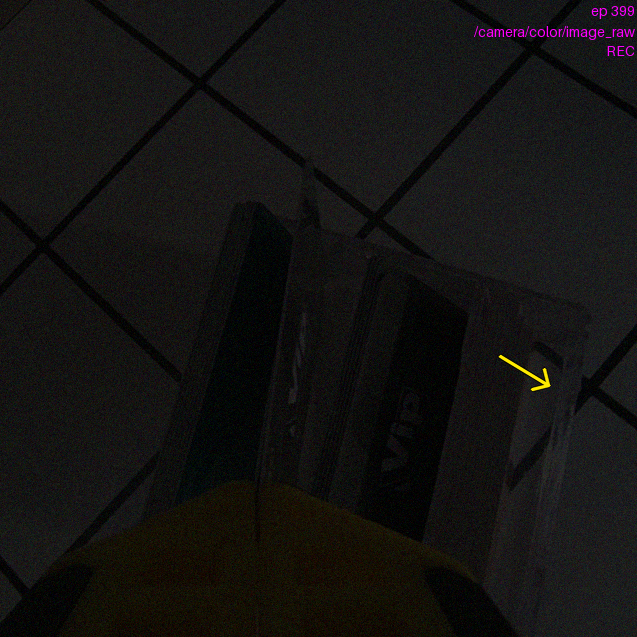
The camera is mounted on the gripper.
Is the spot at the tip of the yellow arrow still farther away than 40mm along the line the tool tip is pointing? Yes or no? yes
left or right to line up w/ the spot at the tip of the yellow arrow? right
